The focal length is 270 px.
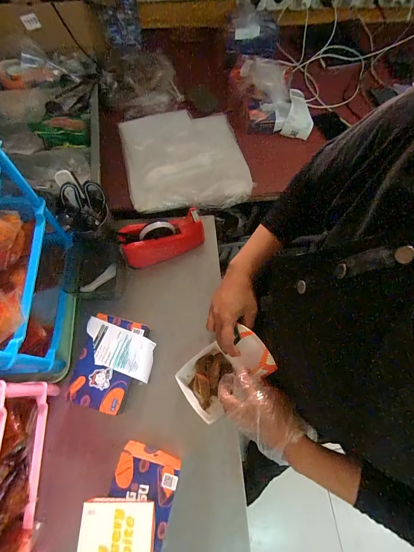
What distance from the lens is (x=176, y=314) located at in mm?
714

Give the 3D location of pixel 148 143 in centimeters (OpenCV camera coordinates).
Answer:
(-16.2, -36.7, 73.3)

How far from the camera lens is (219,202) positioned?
69.1cm

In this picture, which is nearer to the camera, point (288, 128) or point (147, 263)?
point (147, 263)

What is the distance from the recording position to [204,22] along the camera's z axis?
980mm

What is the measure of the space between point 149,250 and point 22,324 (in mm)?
290

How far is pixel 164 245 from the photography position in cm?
63.7

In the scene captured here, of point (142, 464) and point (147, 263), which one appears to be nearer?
point (142, 464)

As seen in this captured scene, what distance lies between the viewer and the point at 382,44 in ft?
3.077

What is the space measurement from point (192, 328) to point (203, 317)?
4.0cm

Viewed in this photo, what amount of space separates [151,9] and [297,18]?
504mm

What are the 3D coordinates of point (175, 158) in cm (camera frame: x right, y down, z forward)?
(-9.0, -32.9, 74.4)

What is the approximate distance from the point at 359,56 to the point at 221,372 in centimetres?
115.4

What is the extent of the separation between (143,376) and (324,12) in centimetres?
130.7

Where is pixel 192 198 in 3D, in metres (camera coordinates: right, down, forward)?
(-0.037, -0.195, 0.670)

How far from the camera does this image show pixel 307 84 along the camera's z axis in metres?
0.894

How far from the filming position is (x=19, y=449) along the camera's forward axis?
504 millimetres

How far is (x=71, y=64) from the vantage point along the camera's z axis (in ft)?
2.392

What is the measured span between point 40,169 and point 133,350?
0.515m

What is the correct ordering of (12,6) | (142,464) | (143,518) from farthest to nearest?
(12,6)
(142,464)
(143,518)

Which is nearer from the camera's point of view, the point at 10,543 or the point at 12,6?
the point at 10,543

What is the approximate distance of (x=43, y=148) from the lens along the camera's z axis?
651 mm

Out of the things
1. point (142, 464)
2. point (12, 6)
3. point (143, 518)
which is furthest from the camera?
point (12, 6)
